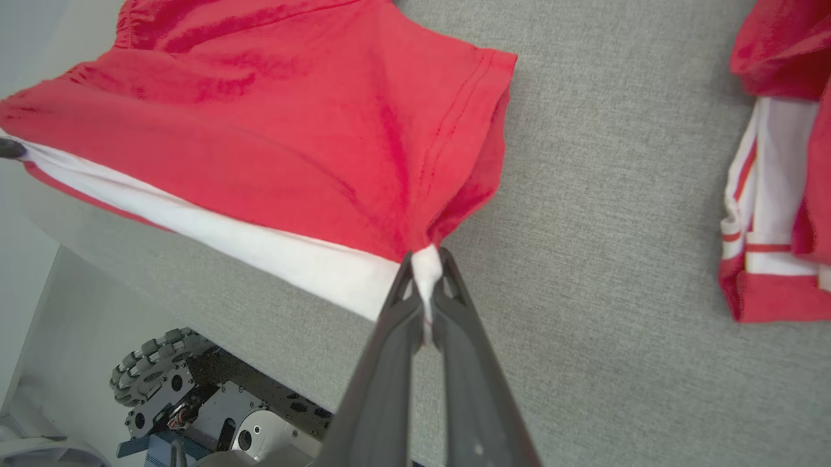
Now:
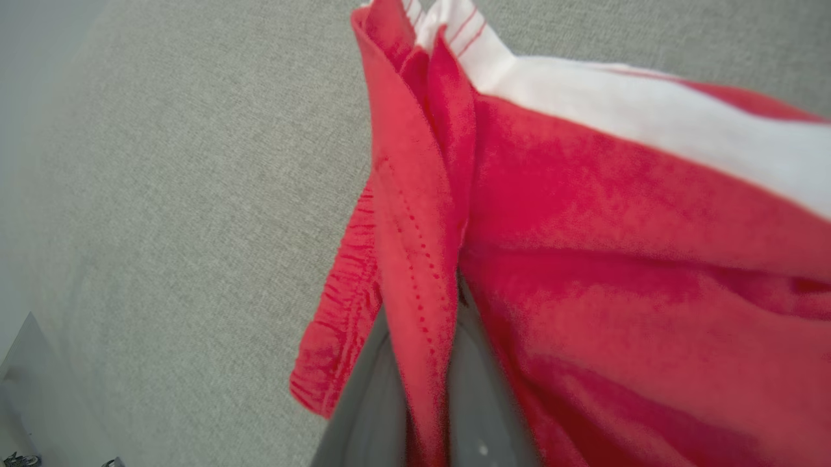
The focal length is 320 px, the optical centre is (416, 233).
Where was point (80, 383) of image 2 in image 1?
[74, 217]
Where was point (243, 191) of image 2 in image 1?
hidden
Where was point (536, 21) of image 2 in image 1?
out of view
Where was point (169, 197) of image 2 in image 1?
hidden
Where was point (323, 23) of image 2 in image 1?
out of view
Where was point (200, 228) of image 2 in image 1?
hidden
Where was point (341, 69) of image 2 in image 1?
out of view
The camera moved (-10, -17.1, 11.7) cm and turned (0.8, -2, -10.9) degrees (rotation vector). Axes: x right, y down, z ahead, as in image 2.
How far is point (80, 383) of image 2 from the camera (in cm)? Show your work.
Match in image 1: (74, 217)
Lens distortion: too large to triangulate
Depth by eye ≈ 19.4 cm
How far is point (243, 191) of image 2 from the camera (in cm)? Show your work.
Match in image 1: hidden, so can't triangulate
Depth by eye ≈ 17.3 cm
